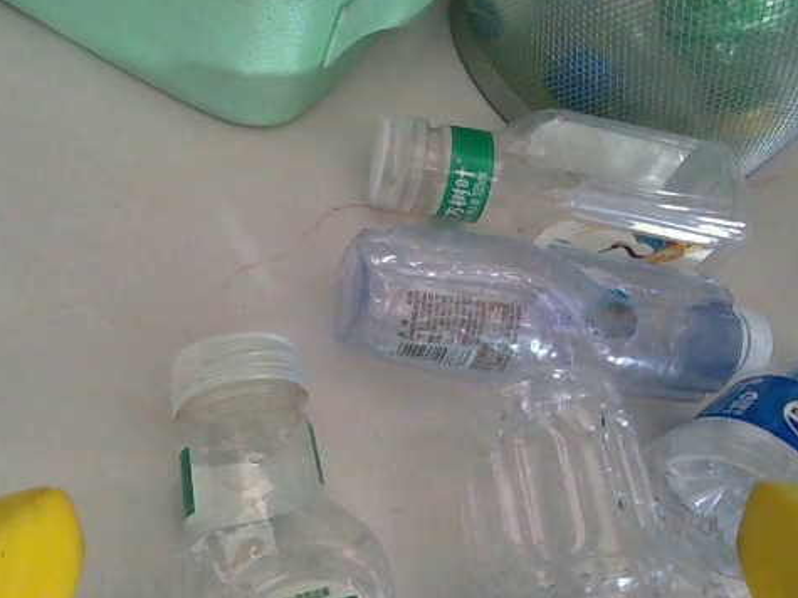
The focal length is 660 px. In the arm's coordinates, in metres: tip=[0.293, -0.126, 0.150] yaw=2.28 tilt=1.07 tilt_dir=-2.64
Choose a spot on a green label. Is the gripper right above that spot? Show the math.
Green label: at (469, 183)
Going straight down, the gripper lands at: (293, 595)
Error right in the picture ≈ 0.064 m
Error up in the picture ≈ 0.159 m
Picture right, in the arm's axes = (cos(yaw), sin(yaw)) = (cos(2.28), sin(2.28)) = (-0.651, 0.759)
Picture up, in the arm's axes = (-sin(yaw), cos(yaw)) = (-0.759, -0.651)
Move = error right × picture right + error up × picture up = 0.064 × (-0.651, 0.759) + 0.159 × (-0.759, -0.651) = (-0.162, -0.055) m
Target = tip + move = (0.293, -0.126) + (-0.162, -0.055) = (0.131, -0.181) m
Distance to move = √((-0.162)² + (-0.055)²) = 0.171 m
Lined up (within 0.02 m)? 0.171 ≥ 0.02, so no
